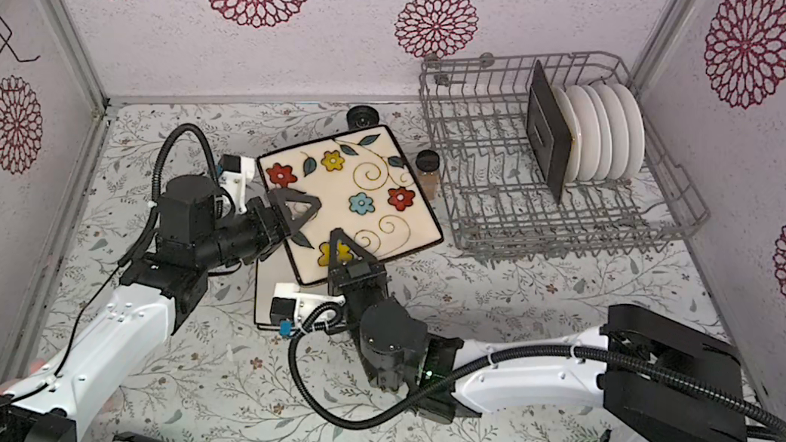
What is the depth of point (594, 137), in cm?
97.6
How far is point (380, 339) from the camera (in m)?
0.581
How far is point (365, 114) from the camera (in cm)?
104.2
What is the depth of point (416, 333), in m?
0.582
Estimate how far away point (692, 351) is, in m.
0.473
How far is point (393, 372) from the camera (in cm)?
61.5
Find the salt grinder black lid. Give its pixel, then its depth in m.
(358, 115), 1.045 m
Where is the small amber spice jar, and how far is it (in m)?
(428, 161), 1.001 m
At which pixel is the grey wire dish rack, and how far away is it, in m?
(497, 201), 1.062 m
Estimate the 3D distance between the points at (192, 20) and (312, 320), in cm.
69.8
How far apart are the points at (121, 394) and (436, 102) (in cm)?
81.5
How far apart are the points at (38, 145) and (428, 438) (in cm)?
84.7
